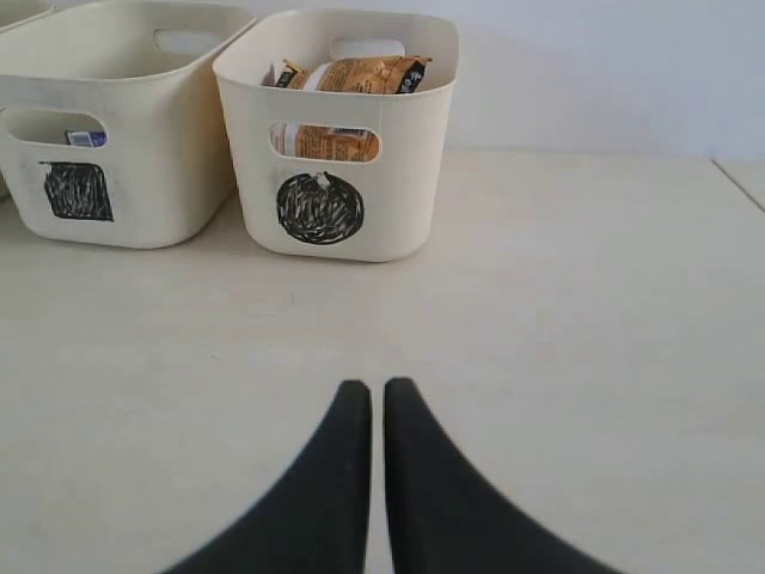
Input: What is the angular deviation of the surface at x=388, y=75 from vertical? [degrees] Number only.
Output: 72
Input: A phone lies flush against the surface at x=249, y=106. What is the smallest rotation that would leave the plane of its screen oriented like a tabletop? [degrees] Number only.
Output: 84
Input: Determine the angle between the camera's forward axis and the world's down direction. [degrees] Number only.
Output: 53
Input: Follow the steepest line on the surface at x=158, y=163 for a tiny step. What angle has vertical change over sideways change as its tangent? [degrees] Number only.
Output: 82
